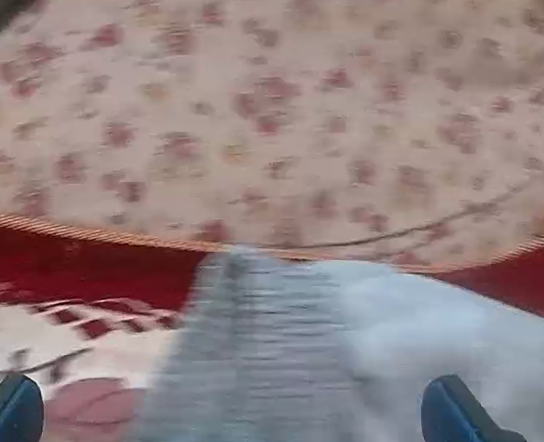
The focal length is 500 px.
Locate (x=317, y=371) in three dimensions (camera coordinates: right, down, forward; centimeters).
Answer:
(1.8, 5.7, 18.3)

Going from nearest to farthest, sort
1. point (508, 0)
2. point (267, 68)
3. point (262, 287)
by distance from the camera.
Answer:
1. point (262, 287)
2. point (267, 68)
3. point (508, 0)

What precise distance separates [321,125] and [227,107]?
0.342ft

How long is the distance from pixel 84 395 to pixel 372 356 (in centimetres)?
21.1

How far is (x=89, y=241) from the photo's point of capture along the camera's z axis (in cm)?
46.0

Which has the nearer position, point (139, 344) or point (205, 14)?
point (139, 344)

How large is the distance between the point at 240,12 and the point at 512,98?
0.394 m

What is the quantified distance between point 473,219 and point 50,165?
0.481 metres

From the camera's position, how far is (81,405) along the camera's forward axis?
290mm

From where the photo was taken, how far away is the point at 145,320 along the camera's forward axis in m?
0.402

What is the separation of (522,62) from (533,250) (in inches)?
10.39

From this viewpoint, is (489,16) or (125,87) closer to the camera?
(125,87)

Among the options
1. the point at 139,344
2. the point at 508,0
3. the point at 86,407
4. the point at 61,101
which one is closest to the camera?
the point at 86,407

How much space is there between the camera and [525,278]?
0.547m

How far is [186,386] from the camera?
0.186 m

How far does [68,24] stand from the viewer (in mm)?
465

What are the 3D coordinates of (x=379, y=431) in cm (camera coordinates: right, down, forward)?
(4.5, 8.4, 18.6)

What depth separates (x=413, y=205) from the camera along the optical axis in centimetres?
55.2

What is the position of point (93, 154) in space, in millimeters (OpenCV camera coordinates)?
(-176, -67, 466)

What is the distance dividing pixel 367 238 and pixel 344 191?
2.26 inches

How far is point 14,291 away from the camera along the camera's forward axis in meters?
0.403

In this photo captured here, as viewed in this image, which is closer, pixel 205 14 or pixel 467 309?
pixel 467 309

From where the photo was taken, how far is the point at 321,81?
21.03 inches
